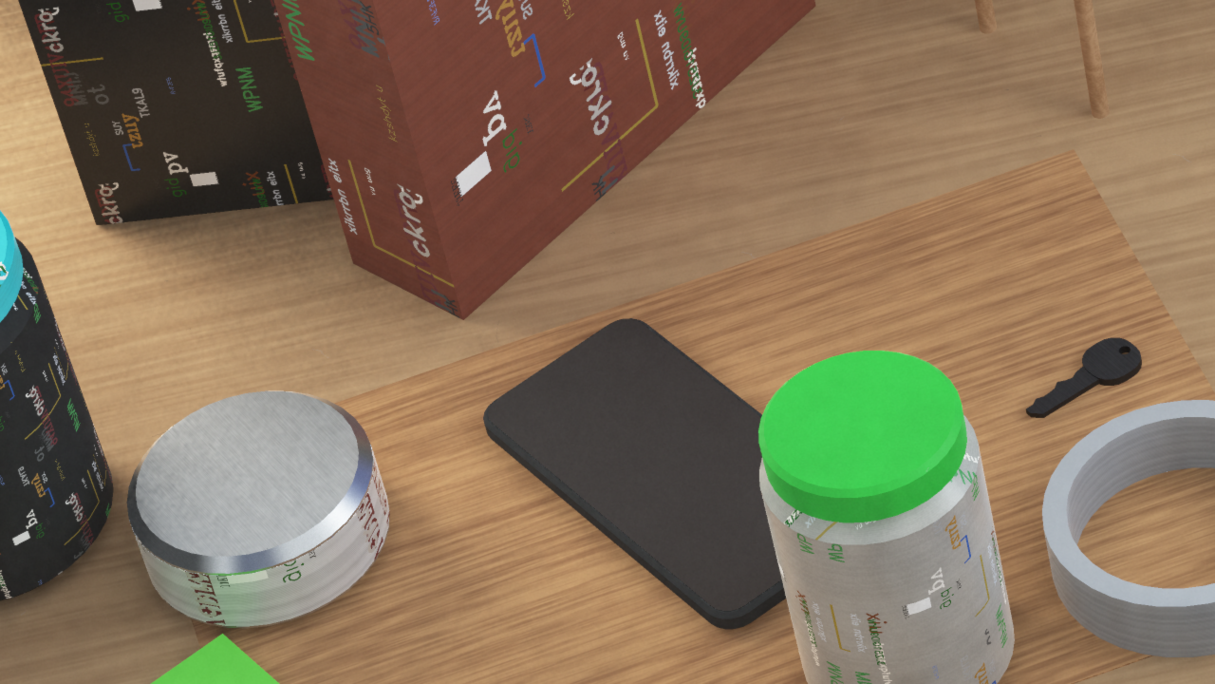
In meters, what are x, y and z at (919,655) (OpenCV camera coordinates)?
(0.098, 0.098, 1.592)

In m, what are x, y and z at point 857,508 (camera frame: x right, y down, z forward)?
(0.076, 0.051, 1.550)

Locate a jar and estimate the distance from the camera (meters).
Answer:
(884, 525), 1.556 meters

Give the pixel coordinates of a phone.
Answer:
(652, 465)

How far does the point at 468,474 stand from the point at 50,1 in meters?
0.229

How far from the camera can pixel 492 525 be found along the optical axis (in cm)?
172.2

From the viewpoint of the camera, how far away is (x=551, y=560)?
67.15 inches

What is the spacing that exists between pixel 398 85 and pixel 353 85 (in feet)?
0.087

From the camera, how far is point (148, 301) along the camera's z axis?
183.7cm

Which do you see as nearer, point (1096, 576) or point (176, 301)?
point (1096, 576)

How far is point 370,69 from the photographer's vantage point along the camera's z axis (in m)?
1.727

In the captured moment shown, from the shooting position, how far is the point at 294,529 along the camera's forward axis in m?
1.688

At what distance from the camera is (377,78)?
1.728 m

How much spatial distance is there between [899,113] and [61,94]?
301mm

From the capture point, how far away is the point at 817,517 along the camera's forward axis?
5.113 ft

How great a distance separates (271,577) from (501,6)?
0.708 ft

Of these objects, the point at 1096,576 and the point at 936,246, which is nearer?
the point at 1096,576

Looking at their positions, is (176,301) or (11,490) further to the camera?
(176,301)

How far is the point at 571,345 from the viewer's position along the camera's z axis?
5.835 ft
